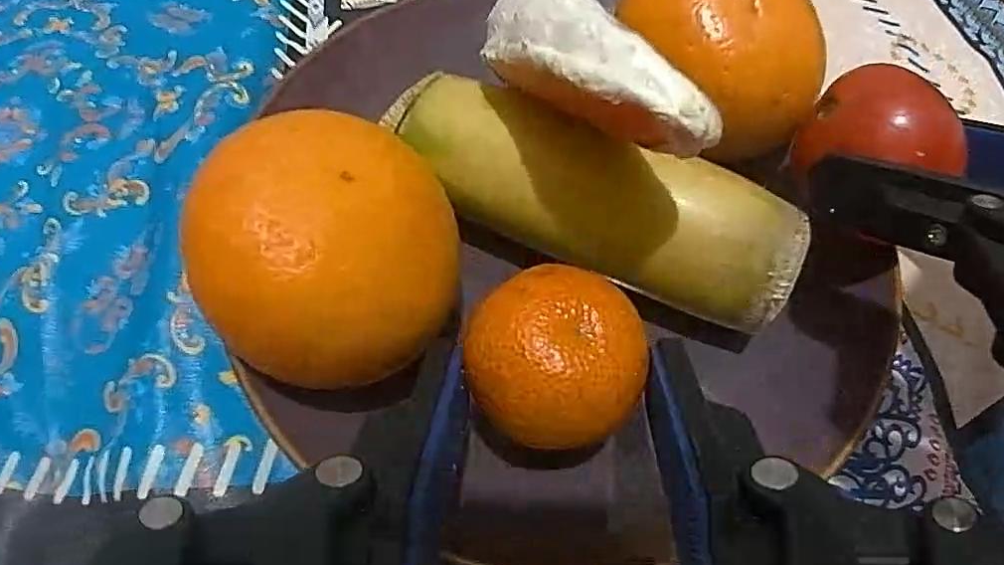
Query: If the tomato seen at 876,121 got shoved away from the small mandarin seen at 556,356, would it move to the right from the camera's view?
Result: Yes
Query: From the camera's view, which of right or left makes the statement 'the peeled fruit segment lies to the ___ of the tomato seen at 876,121' true?
Result: Left
Query: Cutting away the image from the top down, is the small mandarin seen at 556,356 gone before the peeled fruit segment?
Result: No
Query: If you pan a magnifier upward starting at the photo's bottom edge, which of the tomato seen at 876,121 or the small mandarin seen at 556,356 does it pass over first?
Result: The small mandarin
